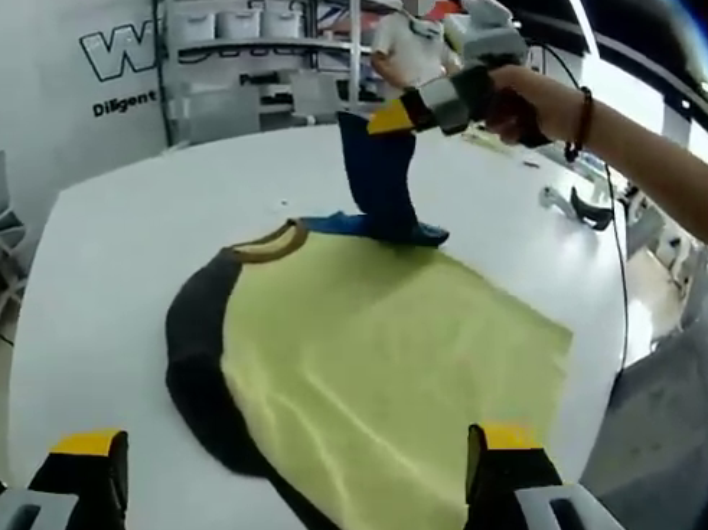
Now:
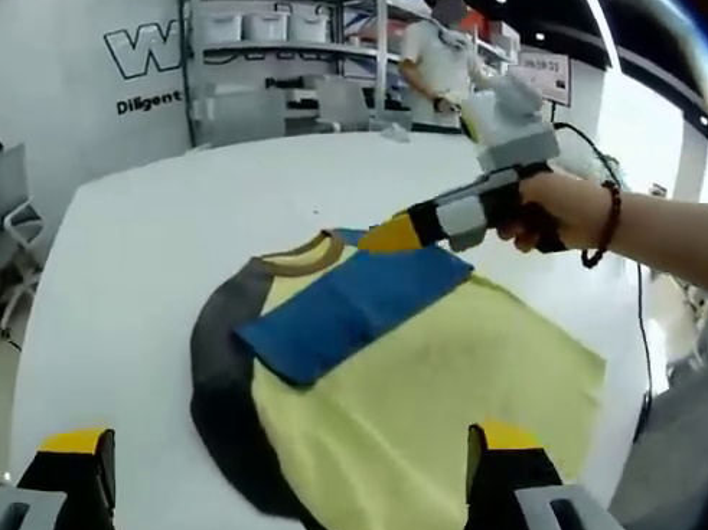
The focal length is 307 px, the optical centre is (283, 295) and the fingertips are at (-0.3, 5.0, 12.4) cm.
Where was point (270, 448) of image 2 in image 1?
[238, 413]
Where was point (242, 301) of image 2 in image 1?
[213, 288]
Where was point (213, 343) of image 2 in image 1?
[186, 327]
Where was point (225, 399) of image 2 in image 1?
[197, 375]
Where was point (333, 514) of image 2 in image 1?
[297, 471]
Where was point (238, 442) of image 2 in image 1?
[209, 411]
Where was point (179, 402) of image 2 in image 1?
[156, 383]
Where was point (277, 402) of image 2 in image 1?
[245, 374]
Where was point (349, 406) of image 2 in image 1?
[314, 378]
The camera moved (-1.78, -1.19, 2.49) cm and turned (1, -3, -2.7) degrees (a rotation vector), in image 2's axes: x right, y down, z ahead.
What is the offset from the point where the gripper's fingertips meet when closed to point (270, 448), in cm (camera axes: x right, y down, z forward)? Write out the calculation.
In image 1: (238, 413)
Lens distortion: too large to triangulate
Depth by eye ≈ 19.8 cm
Right of the camera ≈ -0.9 cm
Down from the camera ≈ 10.9 cm
Offset = (right, down, depth) - fingertips = (-0.9, 10.9, 19.8) - (-0.3, 5.0, 12.4) = (-0.6, 5.9, 7.4) cm
Between the fingers? no
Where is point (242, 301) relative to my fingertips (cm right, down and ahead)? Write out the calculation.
In image 1: (213, 288)
Lens distortion: too large to triangulate
Depth by eye ≈ 32.1 cm
Right of the camera = (x - centre x) * depth / focal length = (242 - 283) * 32.1 / 307 = -4.3 cm
Down from the camera = (y - centre y) * depth / focal length = (301 - 295) * 32.1 / 307 = 0.6 cm
Offset = (right, down, depth) - fingertips = (-4.3, 0.6, 32.1) - (-0.3, 5.0, 12.4) = (-4.0, -4.4, 19.7) cm
Between the fingers? no
